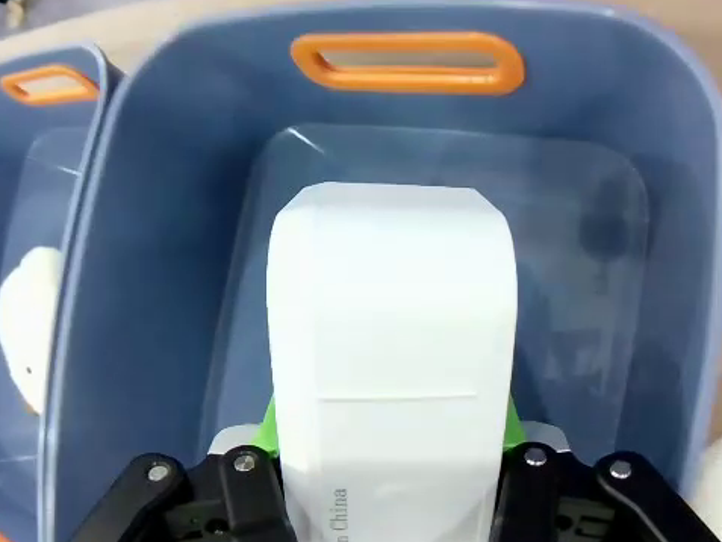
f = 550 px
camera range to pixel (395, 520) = 10.5 centimeters
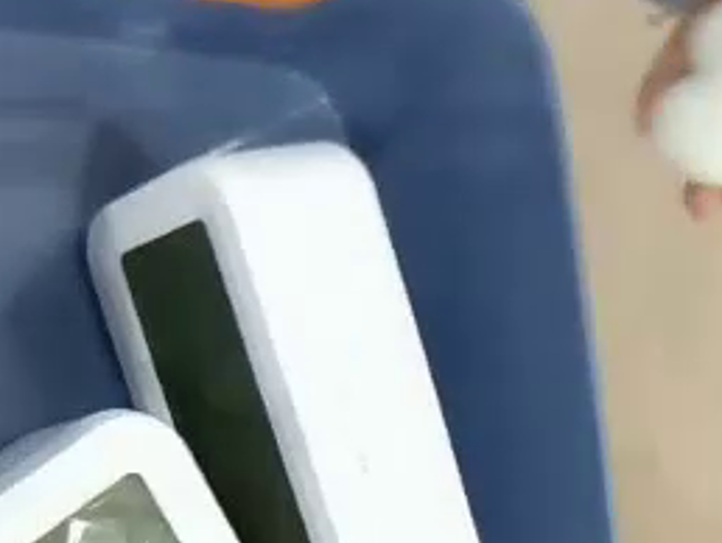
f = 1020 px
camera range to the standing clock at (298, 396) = 23.4 centimeters
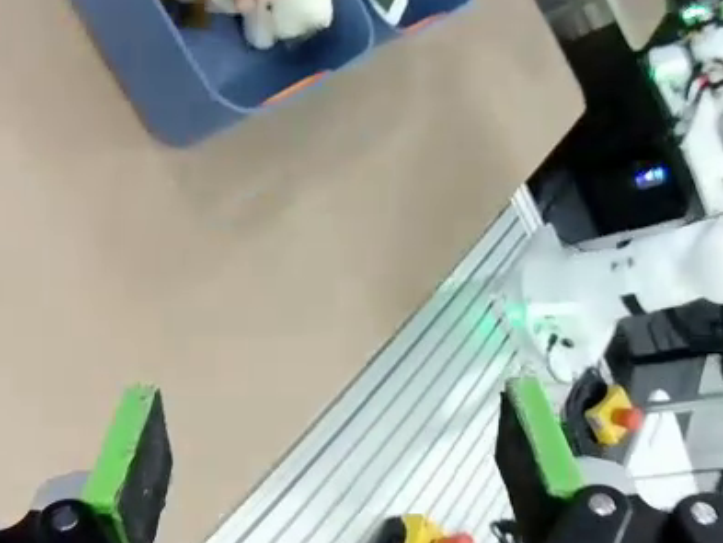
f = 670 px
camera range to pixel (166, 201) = 48.6 centimeters
